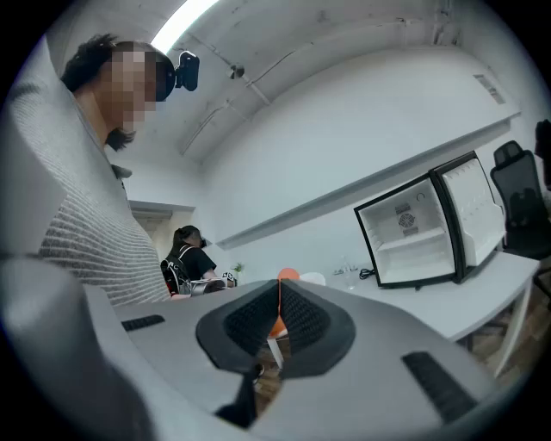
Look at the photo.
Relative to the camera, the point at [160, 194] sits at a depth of 149 cm.
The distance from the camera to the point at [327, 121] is 115 cm.
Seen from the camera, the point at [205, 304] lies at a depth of 6 cm.
